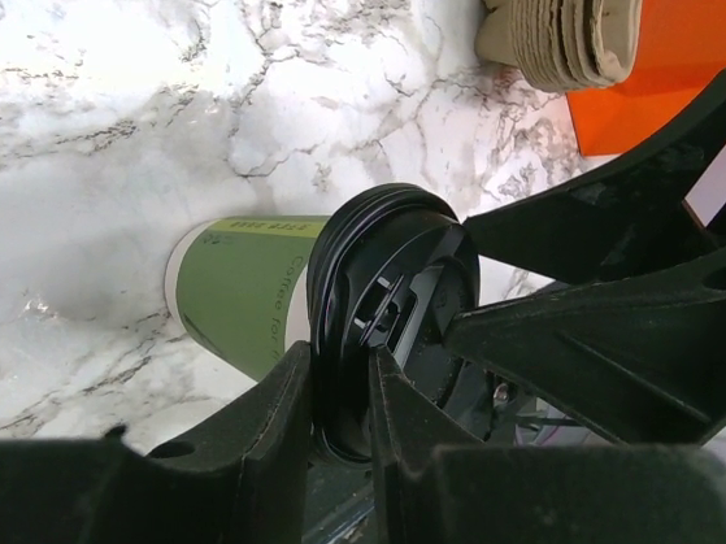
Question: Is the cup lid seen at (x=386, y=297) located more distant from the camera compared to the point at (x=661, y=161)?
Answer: No

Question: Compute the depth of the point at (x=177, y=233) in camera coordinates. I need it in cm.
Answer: Estimated at 23 cm.

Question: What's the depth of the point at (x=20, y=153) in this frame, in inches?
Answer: It's about 7 in away.

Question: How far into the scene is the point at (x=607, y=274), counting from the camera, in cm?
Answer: Depth: 22 cm.

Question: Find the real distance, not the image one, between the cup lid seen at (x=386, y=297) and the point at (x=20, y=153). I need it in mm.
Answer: About 146 mm.

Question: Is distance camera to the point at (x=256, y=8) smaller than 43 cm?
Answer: Yes

